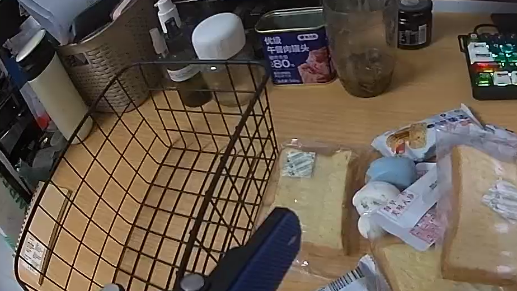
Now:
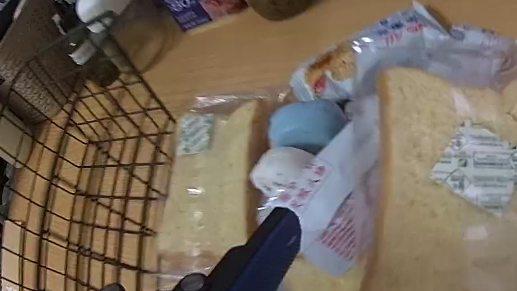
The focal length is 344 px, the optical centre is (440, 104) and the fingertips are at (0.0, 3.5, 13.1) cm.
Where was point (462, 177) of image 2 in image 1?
[497, 202]
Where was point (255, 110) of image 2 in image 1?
[351, 157]
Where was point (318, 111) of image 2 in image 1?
[404, 164]
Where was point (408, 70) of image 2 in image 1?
[471, 148]
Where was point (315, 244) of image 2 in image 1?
[408, 234]
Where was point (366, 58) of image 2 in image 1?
[432, 137]
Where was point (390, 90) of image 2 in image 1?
[461, 157]
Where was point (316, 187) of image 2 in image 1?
[408, 204]
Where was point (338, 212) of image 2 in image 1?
[421, 219]
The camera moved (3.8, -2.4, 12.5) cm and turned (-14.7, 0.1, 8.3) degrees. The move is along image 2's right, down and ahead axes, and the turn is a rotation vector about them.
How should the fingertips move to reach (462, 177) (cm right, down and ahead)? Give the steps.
Same point in image 1: (497, 202)
Lens distortion: too large to triangulate
Depth ~ 12.3 cm
Right of the camera = (x - centre x) * depth / focal length = (462 - 440) * 12.3 / 344 = 0.8 cm
Down from the camera = (y - centre y) * depth / focal length = (177 - 104) * 12.3 / 344 = 2.6 cm
Offset = (right, down, depth) - fingertips = (0.8, 2.6, 12.3) - (0.0, 3.5, 13.1) = (0.8, -0.9, -0.8) cm
Between the fingers? maybe
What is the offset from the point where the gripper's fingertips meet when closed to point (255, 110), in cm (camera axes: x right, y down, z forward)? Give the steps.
Same point in image 1: (351, 157)
Lens distortion: too large to triangulate
Depth ~ 20.8 cm
Right of the camera ~ -12.4 cm
Down from the camera ~ 0.4 cm
Offset = (right, down, depth) - fingertips = (-12.4, 0.4, 20.8) - (0.0, 3.5, 13.1) = (-12.4, -3.1, 7.7) cm
Between the fingers? no
